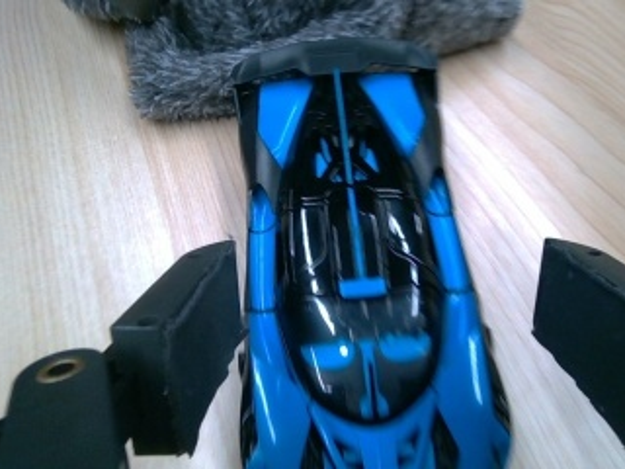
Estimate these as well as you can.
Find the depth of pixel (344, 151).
That's 4.5 inches.

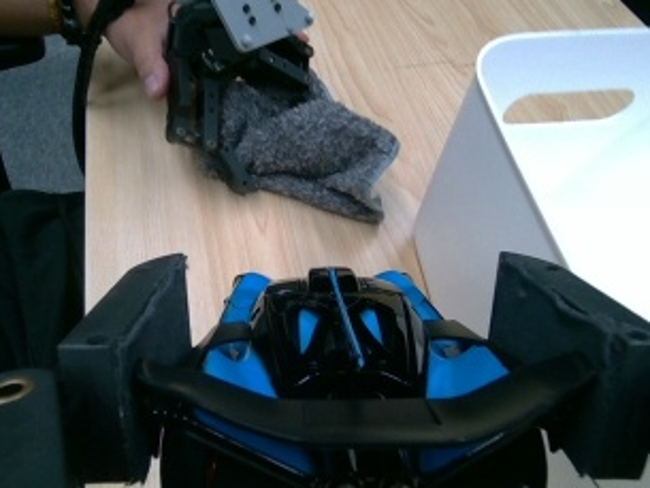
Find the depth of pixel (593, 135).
That's 12.4 inches.

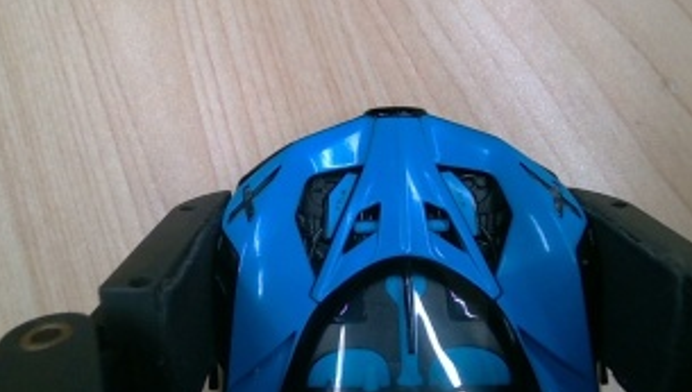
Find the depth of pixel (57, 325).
That's 2.5 inches.

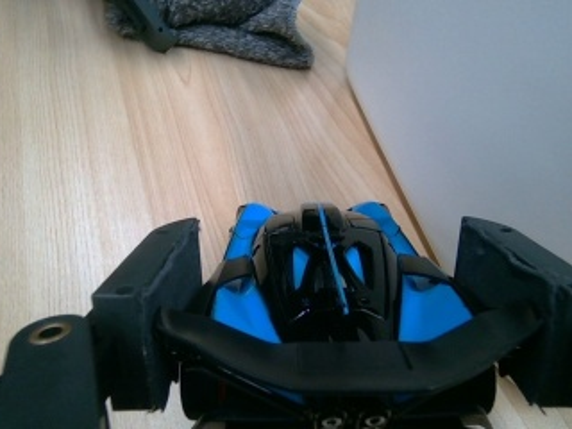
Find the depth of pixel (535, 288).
That's 2.8 inches.

